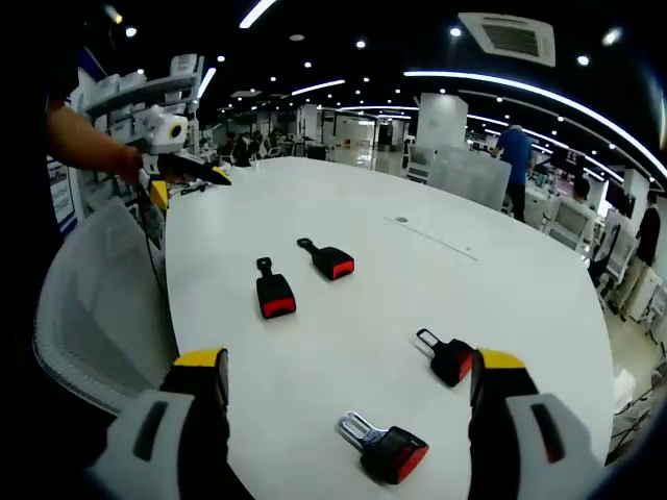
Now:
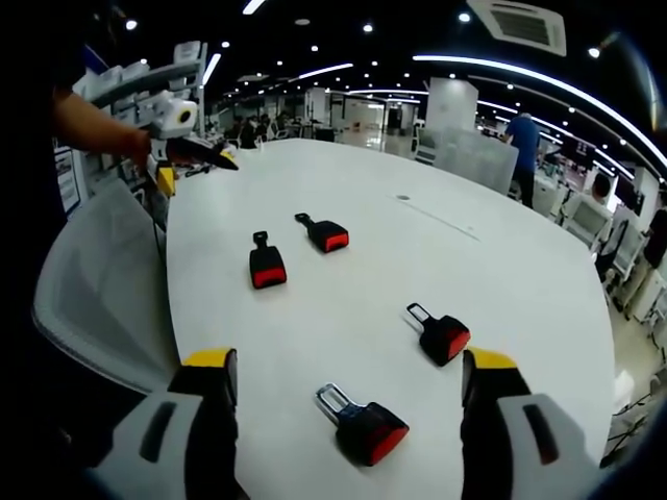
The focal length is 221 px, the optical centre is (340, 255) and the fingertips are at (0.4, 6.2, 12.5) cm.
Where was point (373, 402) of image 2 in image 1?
[394, 426]
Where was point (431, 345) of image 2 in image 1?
[442, 368]
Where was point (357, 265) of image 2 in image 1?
[363, 291]
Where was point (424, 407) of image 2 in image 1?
[439, 426]
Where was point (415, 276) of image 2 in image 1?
[419, 300]
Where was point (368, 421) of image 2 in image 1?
[391, 444]
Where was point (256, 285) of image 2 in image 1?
[266, 315]
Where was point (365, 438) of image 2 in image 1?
[389, 460]
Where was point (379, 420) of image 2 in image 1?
[402, 442]
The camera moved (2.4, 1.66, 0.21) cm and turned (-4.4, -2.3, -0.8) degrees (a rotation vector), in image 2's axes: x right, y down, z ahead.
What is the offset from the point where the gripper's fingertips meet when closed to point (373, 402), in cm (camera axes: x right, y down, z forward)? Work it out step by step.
Same point in image 1: (394, 426)
Lens distortion: too large to triangulate
Depth ≈ 15.7 cm
Right of the camera ≈ 2.8 cm
Down from the camera ≈ 12.7 cm
Offset = (right, down, depth) − fingertips = (2.8, 12.7, 15.7) − (0.4, 6.2, 12.5) = (2.4, 6.5, 3.2) cm
Would the fingertips close on that exact spot? no
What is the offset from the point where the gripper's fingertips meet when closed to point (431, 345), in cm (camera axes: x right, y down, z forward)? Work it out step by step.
Same point in image 1: (442, 368)
Lens distortion: too large to triangulate
Depth ≈ 20.8 cm
Right of the camera ≈ 9.8 cm
Down from the camera ≈ 9.7 cm
Offset = (right, down, depth) − fingertips = (9.8, 9.7, 20.8) − (0.4, 6.2, 12.5) = (9.4, 3.5, 8.3) cm
Would the fingertips close on that exact spot? no
